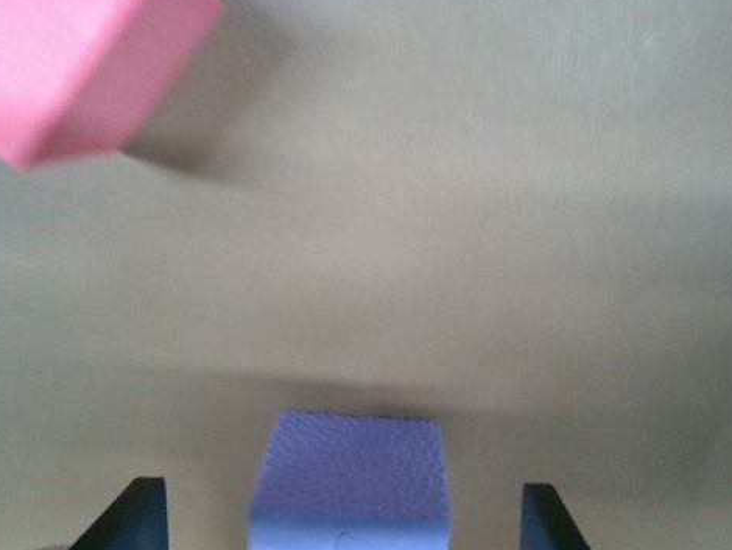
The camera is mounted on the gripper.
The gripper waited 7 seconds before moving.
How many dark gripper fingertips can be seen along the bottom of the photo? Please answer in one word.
Two

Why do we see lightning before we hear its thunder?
Light travels much faster through air than sound does, so the flash reaches us first.

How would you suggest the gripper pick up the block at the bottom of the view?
Line the fingers up with its opposite sides and close them gently so it isn't squashed or knocked away.

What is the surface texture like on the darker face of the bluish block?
It looks finely wrinkled and pebbly, a bit like leather.

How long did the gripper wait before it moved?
It waited 7 seconds.

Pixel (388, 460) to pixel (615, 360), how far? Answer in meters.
0.091 metres

